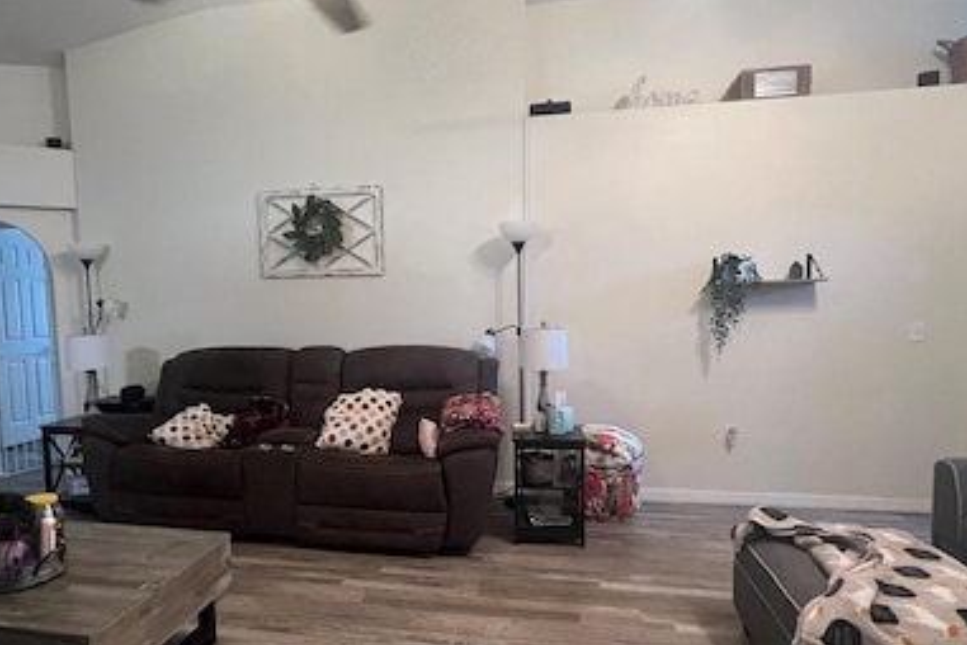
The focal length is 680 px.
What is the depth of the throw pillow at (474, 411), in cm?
382.2
